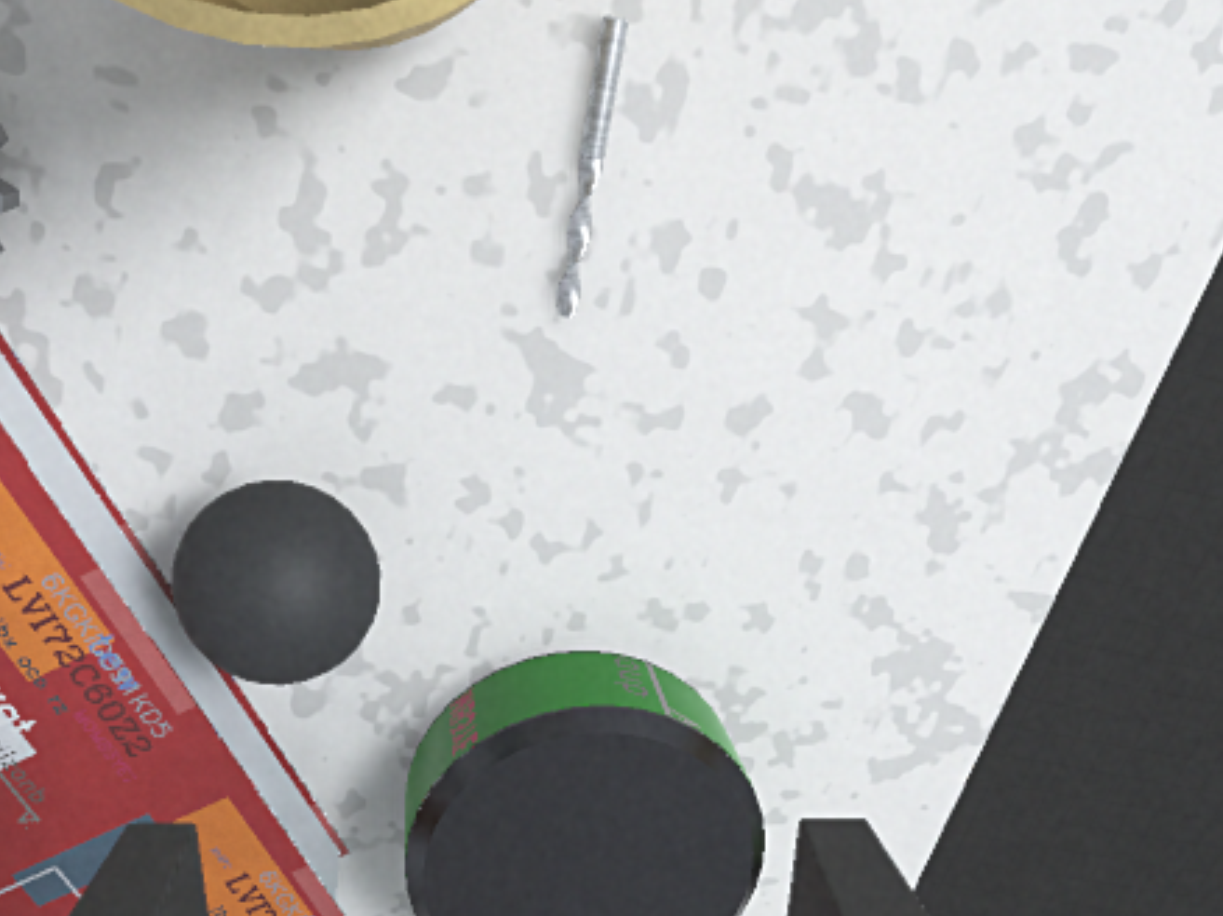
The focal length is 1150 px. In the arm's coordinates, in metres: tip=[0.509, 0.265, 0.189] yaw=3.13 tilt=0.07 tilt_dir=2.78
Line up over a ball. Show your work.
Ball: at (275, 582)
Where the gripper would land: (457, 509)
Gap right in the picture ≈ -0.036 m
Gap up in the picture ≈ 0.002 m
Picture right, in the arm's axes = (cos(yaw), sin(yaw)) = (cos(3.13), sin(3.13)) = (-1.000, 0.012)
Picture up, in the arm's axes = (-sin(yaw), cos(yaw)) = (-0.012, -1.000)
Move = gap right * picture right + gap up * picture up = -0.036 * (-1.000, 0.012) + 0.002 * (-0.012, -1.000) = (0.036, -0.002) m
Target = tip + move = (0.509, 0.265) + (0.036, -0.002) = (0.545, 0.263) m
Distance to move = sqrt(0.036^2 + (-0.002)^2) = 0.036 m
Already lined up (within 0.02 m)? 0.036 >= 0.02, so no
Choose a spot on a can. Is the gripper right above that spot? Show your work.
Can: at (579, 828)
Where the gripper would land: (457, 509)
Gap right in the picture ≈ 0.025 m
Gap up in the picture ≈ -0.064 m
Picture right, in the arm's axes = (cos(yaw), sin(yaw)) = (cos(3.13), sin(3.13)) = (-1.000, 0.012)
Picture up, in the arm's axes = (-sin(yaw), cos(yaw)) = (-0.012, -1.000)
Move = gap right * picture right + gap up * picture up = 0.025 * (-1.000, 0.012) + (-0.064) * (-0.012, -1.000) = (-0.024, 0.064) m
Target = tip + move = (0.509, 0.265) + (-0.024, 0.064) = (0.485, 0.329) m
Distance to move = sqrt((-0.024)^2 + 0.064^2) = 0.068 m
Lined up (within 0.02 m)? 0.068 >= 0.02, so no
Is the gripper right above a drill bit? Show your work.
Drill bit: at (593, 154)
Where the gripper would land: (457, 509)
Gap right in the picture ≈ 0.028 m
Gap up in the picture ≈ 0.074 m
Picture right, in the arm's axes = (cos(yaw), sin(yaw)) = (cos(3.13), sin(3.13)) = (-1.000, 0.012)
Picture up, in the arm's axes = (-sin(yaw), cos(yaw)) = (-0.012, -1.000)
Move = gap right * picture right + gap up * picture up = 0.028 * (-1.000, 0.012) + 0.074 * (-0.012, -1.000) = (-0.029, -0.074) m
Target = tip + move = (0.509, 0.265) + (-0.029, -0.074) = (0.480, 0.191) m
Distance to move = sqrt((-0.029)^2 + (-0.074)^2) = 0.079 m
Lined up (within 0.02 m)? 0.079 >= 0.02, so no
